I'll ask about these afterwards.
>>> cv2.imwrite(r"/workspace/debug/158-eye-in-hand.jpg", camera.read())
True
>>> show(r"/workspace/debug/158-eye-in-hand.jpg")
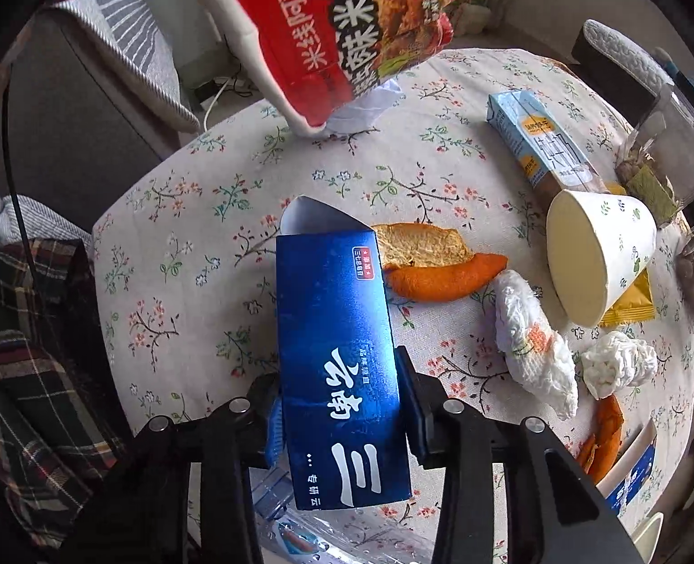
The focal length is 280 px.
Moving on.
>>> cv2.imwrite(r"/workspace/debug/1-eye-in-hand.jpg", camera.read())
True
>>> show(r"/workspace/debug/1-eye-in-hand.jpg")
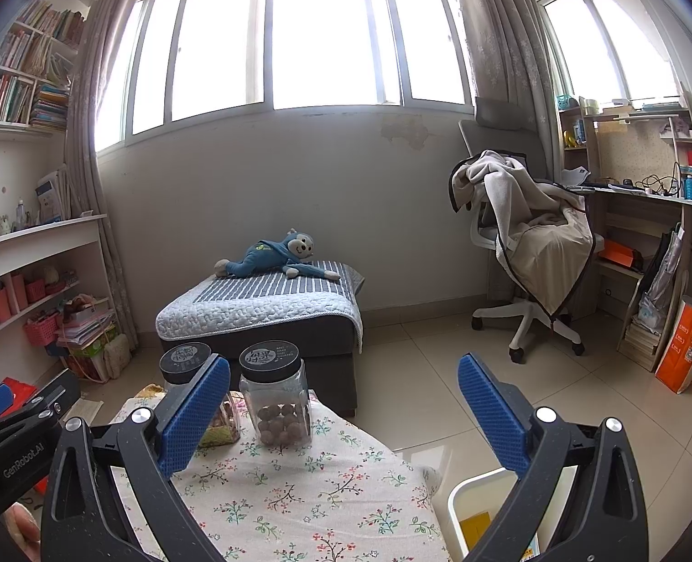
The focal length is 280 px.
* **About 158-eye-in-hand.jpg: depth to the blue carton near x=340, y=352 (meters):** 0.092
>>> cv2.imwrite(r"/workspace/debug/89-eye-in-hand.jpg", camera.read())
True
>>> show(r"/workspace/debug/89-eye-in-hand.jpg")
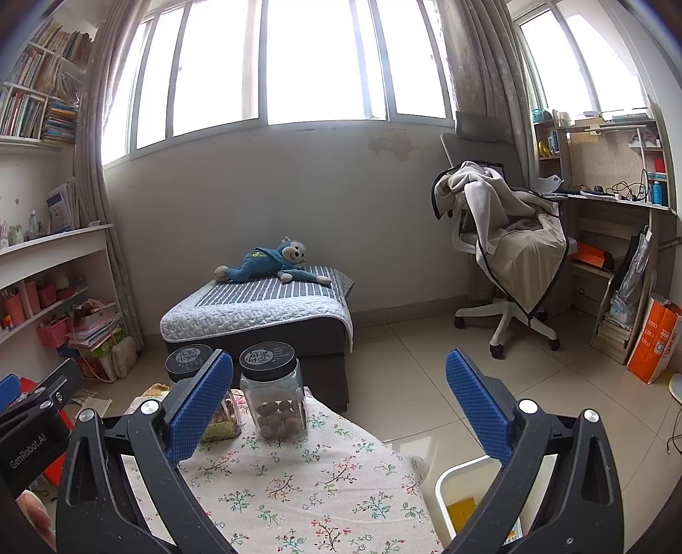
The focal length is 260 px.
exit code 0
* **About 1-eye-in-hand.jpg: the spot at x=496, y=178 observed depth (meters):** 0.816
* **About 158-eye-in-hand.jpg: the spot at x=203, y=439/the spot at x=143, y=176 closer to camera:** spot at x=203, y=439
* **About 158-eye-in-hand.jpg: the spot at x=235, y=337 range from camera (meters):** 0.159
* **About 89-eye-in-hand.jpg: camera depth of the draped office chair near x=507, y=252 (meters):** 0.790
